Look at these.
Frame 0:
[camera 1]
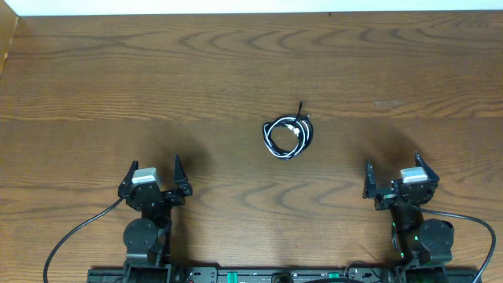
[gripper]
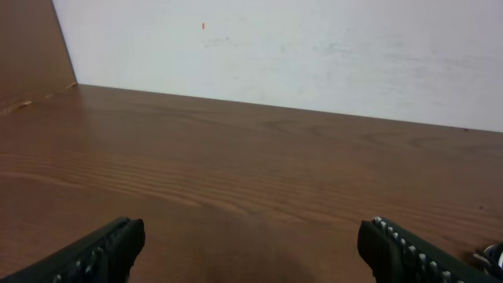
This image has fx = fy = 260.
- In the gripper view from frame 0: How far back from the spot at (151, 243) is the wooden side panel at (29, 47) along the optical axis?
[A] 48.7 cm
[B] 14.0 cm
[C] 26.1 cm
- [C]
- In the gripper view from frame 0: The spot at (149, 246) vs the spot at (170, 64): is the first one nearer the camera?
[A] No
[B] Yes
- [B]
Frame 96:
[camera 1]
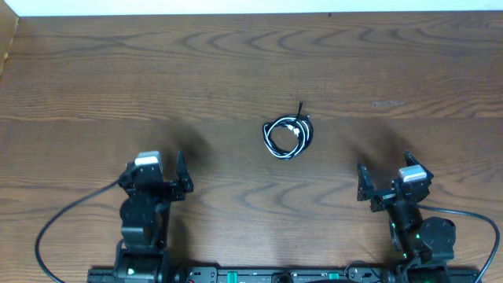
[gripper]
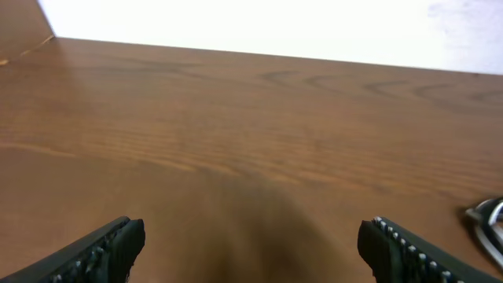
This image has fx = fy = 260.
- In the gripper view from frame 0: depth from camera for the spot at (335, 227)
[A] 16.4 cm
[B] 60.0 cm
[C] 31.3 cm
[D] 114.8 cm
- [C]
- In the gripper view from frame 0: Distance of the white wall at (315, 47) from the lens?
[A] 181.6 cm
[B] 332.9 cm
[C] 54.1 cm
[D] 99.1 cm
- [C]
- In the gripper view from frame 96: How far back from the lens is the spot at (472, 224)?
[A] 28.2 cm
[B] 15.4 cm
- [A]
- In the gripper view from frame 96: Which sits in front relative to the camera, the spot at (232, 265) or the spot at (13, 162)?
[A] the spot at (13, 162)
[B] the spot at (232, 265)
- [B]
